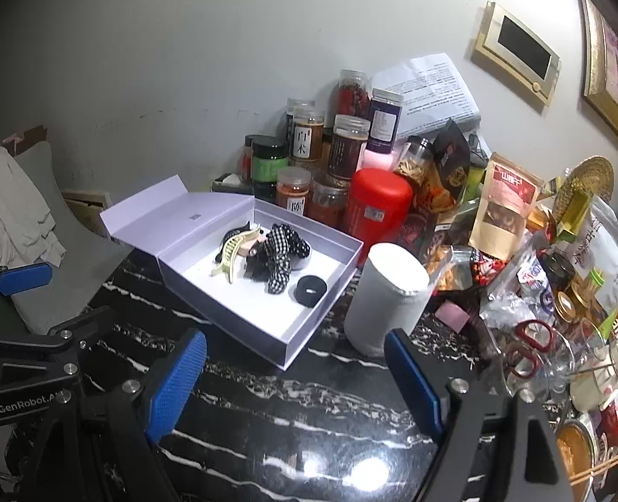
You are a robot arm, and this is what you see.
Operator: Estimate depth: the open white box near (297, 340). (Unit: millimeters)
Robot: About 291 millimeters.
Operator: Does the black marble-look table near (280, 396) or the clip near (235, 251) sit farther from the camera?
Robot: The farther one is the clip.
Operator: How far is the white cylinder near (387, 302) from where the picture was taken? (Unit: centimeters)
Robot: It's 25.7 centimeters away.
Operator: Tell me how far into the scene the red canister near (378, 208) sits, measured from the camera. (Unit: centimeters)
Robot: Looks like 37.7 centimeters.
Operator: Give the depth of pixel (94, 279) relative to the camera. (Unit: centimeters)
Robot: 65.6 centimeters or so.
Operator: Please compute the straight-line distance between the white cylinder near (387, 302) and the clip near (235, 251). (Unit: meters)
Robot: Just about 0.252 meters.
